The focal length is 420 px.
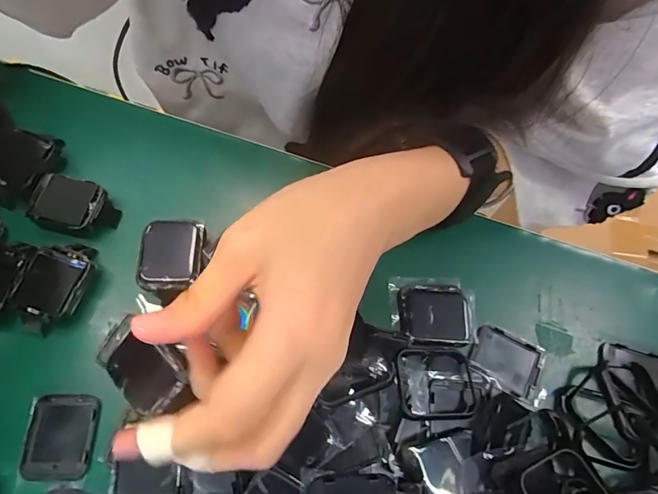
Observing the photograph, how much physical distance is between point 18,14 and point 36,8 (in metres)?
0.015

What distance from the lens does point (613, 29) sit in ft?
0.589

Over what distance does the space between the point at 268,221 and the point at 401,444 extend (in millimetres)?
130

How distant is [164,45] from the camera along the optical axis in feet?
0.947

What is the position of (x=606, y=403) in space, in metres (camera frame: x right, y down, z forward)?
(0.151, 0.085, 0.226)

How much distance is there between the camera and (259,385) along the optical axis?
14.4 cm

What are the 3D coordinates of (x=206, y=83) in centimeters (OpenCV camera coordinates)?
(-9.6, -12.8, 32.5)

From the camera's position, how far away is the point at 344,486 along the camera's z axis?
0.192m

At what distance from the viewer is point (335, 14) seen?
21.0cm

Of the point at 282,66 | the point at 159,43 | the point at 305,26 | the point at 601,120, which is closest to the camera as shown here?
the point at 601,120

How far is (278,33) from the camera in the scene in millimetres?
230

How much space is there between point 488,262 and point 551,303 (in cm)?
4.5

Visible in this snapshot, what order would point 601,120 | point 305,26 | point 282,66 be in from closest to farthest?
point 601,120
point 305,26
point 282,66

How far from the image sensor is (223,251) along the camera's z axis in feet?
0.560

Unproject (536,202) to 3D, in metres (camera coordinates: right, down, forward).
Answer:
(0.133, -0.028, 0.266)

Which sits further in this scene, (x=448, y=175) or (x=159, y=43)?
(x=159, y=43)

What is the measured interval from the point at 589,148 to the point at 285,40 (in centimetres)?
17.1

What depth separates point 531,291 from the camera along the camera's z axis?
265 millimetres

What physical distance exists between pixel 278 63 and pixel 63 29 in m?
0.218

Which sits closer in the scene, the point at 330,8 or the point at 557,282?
the point at 330,8

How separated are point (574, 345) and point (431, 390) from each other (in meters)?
0.101

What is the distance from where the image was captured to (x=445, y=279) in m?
0.262

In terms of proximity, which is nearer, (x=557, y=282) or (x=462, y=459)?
(x=462, y=459)
